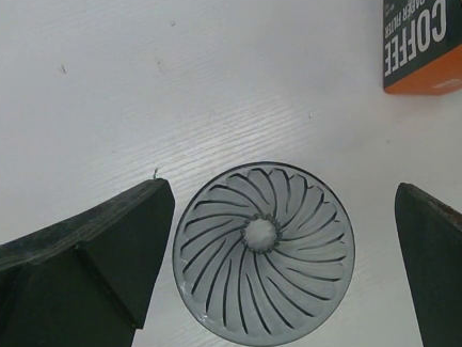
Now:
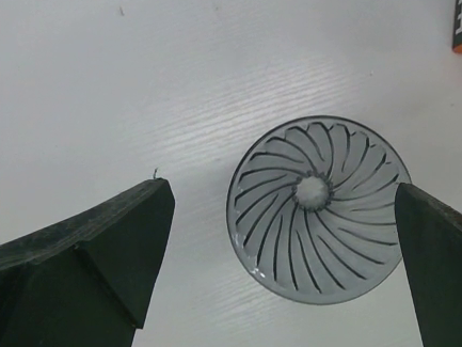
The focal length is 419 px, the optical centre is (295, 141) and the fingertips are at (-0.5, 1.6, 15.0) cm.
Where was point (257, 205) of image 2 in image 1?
[205, 252]
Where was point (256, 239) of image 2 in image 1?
[204, 286]
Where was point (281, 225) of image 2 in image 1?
[230, 270]
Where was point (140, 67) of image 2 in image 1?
[84, 122]
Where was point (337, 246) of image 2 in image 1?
[286, 286]
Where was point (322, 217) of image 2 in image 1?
[271, 258]
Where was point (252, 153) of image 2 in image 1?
[195, 201]
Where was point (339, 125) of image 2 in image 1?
[278, 170]
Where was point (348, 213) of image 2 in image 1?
[295, 252]
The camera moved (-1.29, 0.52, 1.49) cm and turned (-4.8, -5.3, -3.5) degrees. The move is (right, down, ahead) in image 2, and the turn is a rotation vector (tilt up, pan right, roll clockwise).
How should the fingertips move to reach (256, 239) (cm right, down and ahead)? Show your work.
Match in image 1: (204, 286)
Lens distortion: small
With the camera's turn undone = (204, 286) rotated by (4.8, 5.3, 3.5) degrees = (238, 241)
Parallax in x = 238 − 256 = -18 px
Pixels from centre = 238 − 295 = -57 px
Depth = (focal length × move right − pixels from centre × move ahead) ÷ parallax = (419 × (-1.29) − (-57) × 1.49) ÷ (-18) = (-540.51 − (-84.93)) ÷ (-18) = -455.58 ÷ (-18) = 25.3 cm
Right of the camera = (x − centre x) × depth ÷ focal length = (256 − 295) × 25.3 ÷ 419 = -2.4 cm
Down from the camera = (y − centre y) × depth ÷ focal length = (239 − 141) × 25.3 ÷ 419 = 5.9 cm
Offset = (right, down, depth) − fingertips = (-2.4, 5.9, 25.3) − (-0.5, 1.6, 15.0) = (-1.9, 4.3, 10.3) cm
Would the fingertips close on that exact spot? no
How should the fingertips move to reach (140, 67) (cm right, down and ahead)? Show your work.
Match in image 1: (84, 122)
Lens distortion: small, but there's too little parallax to triangulate reliably
Depth ≈ 31.8 cm
Right of the camera = (x − centre x) × depth ÷ focal length = (140 − 295) × 31.8 ÷ 419 = -11.8 cm
Down from the camera = (y − centre y) × depth ÷ focal length = (67 − 141) × 31.8 ÷ 419 = -5.6 cm
Offset = (right, down, depth) − fingertips = (-11.8, -5.6, 31.8) − (-0.5, 1.6, 15.0) = (-11.3, -7.2, 16.8) cm
Would the fingertips close on that exact spot? no
